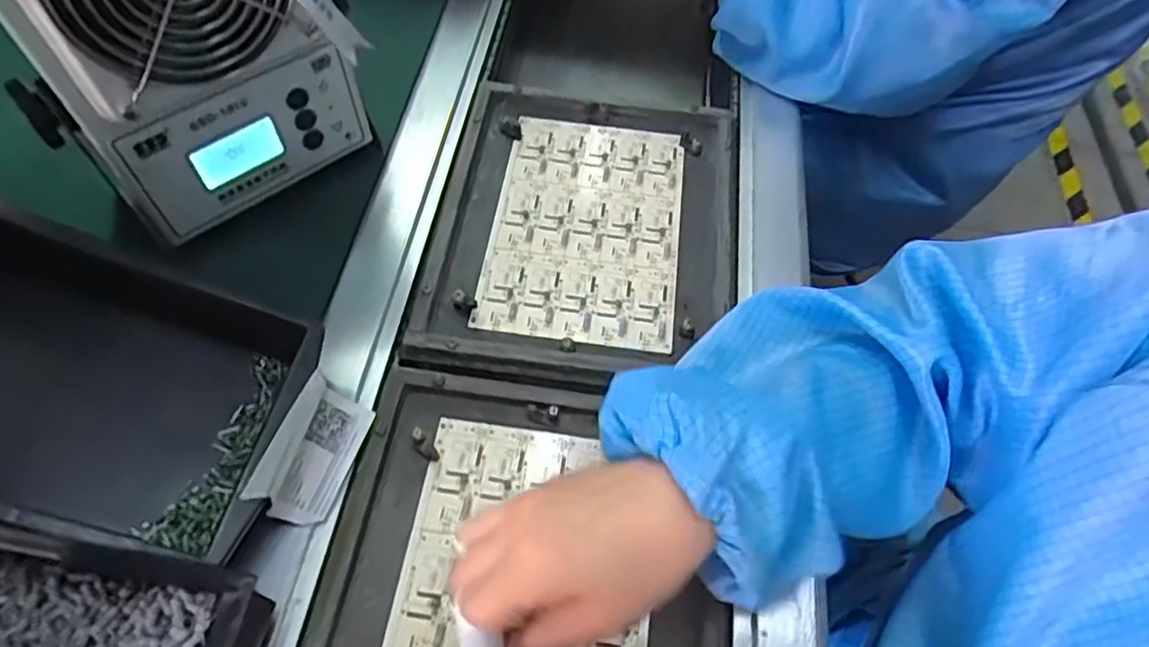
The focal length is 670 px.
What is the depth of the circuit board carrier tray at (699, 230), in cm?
45.7
